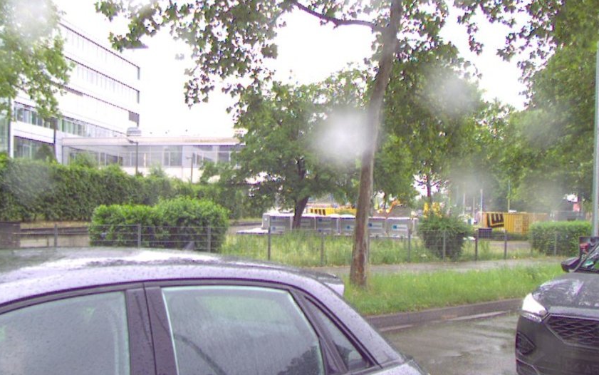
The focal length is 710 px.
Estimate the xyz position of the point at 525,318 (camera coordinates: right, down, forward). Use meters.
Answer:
(1.91, 1.08, 6.22)

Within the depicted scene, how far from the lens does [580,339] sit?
234 inches

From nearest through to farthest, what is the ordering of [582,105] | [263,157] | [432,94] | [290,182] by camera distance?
[432,94] → [582,105] → [263,157] → [290,182]

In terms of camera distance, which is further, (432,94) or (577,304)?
(432,94)

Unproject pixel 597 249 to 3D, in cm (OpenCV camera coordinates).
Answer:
(287, 58, 721)

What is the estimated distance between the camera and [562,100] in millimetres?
24805

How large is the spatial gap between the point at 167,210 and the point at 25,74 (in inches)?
587

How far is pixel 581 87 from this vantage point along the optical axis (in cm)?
2564

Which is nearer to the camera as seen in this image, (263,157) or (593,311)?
(593,311)

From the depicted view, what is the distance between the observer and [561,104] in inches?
977

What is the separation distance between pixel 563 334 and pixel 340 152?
28.6m

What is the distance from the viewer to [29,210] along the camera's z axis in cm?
2100

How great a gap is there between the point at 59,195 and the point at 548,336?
64.6ft

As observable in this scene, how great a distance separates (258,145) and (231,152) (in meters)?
3.01

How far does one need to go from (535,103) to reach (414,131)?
11.6m

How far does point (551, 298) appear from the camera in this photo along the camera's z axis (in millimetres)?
6007

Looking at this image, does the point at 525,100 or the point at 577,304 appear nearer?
the point at 577,304

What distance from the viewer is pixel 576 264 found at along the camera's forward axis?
728 centimetres

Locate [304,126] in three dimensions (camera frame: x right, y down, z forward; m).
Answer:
(0.16, -2.99, 36.81)

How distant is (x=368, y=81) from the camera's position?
1748 centimetres

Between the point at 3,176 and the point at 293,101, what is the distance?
1729 centimetres

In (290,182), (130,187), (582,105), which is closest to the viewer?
(582,105)

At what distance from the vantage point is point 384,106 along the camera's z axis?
18.1m
